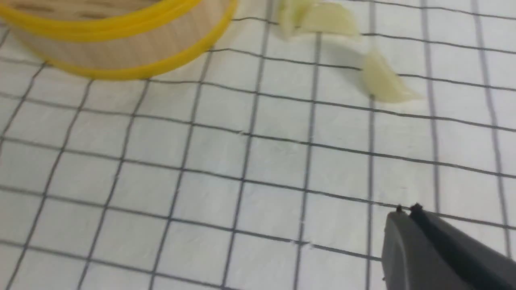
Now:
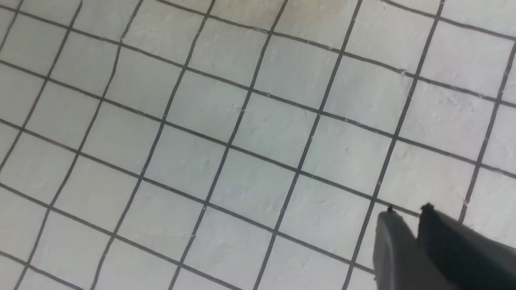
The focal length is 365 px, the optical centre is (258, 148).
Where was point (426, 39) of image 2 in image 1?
[254, 108]
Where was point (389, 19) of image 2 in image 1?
[226, 98]
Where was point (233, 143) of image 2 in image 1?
[109, 206]
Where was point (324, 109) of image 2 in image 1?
[184, 168]
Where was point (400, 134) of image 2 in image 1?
[244, 179]
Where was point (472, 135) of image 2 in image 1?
[295, 171]
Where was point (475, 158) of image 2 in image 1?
[300, 188]
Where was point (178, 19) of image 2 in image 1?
[59, 113]
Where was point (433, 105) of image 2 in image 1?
[265, 154]
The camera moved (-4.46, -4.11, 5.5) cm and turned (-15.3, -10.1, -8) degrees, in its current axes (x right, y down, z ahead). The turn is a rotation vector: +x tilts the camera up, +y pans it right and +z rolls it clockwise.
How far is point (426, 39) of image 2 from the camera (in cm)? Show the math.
In image 1: (254, 108)
Lens distortion: small
Without the rotation = (254, 108) rotated by (15.3, 10.1, 8) degrees = (334, 7)
Parallax in x = 334 − 426 = -92 px
Pixels from centre = 334 − 258 = 76 px
Depth = (focal length × move right − pixels from centre × move ahead) ÷ parallax = (365 × (-4.46) − 76 × 5.5) ÷ (-92) = (-1627.9 − 418) ÷ (-92) = -2045.9 ÷ (-92) = 22.2 cm
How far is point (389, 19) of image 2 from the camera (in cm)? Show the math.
In image 1: (226, 98)
Lens distortion: small
Without the rotation = (226, 98) rotated by (15.3, 10.1, 8) degrees = (306, -8)
Parallax in x = 306 − 389 = -83 px
Pixels from centre = 306 − 258 = 48 px
Depth = (focal length × move right − pixels from centre × move ahead) ÷ parallax = (365 × (-4.46) − 48 × 5.5) ÷ (-83) = (-1627.9 − 264) ÷ (-83) = -1891.9 ÷ (-83) = 22.8 cm
